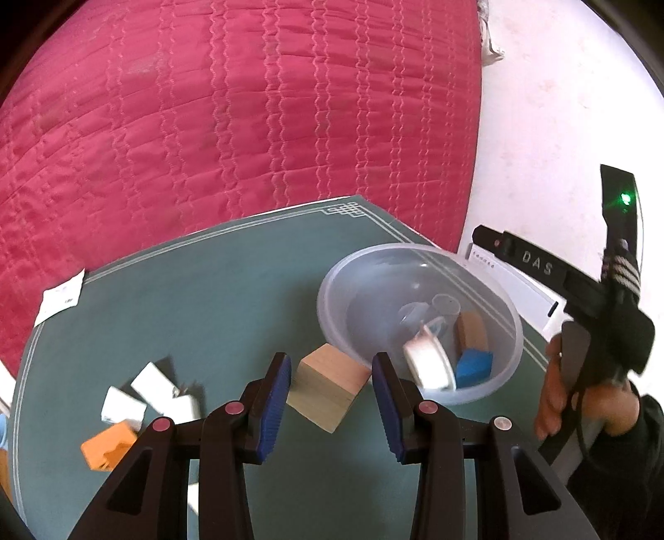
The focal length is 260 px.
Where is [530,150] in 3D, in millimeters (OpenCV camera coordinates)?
(610, -441, 524)

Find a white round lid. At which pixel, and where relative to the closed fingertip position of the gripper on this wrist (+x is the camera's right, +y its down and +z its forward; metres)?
[430,366], offset (0.072, 0.020, 0.045)

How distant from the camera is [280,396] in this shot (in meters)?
0.096

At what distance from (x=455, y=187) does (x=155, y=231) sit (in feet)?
2.761

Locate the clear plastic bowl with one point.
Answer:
[361,274]

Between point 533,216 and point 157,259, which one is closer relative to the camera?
point 157,259

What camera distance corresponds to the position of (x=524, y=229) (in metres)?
0.660

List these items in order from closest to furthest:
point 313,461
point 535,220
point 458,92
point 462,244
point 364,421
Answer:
point 313,461
point 364,421
point 458,92
point 535,220
point 462,244

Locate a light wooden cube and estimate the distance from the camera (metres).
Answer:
(330, 389), 0.105 metres

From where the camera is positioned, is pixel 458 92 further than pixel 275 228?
Yes

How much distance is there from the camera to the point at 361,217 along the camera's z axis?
471 mm

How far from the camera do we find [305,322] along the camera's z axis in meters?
0.276

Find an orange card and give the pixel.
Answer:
[110,447]

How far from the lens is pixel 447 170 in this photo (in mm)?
661

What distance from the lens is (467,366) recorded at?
196 millimetres

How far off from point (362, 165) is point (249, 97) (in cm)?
30.1

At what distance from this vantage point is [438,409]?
2.88 inches

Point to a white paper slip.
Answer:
(58,299)

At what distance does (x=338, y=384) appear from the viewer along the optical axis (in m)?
0.103

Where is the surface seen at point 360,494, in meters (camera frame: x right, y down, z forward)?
(0.020, 0.147, 0.143)

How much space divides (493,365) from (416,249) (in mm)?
182

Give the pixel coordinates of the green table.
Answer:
(187, 299)

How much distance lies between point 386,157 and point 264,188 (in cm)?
30.5
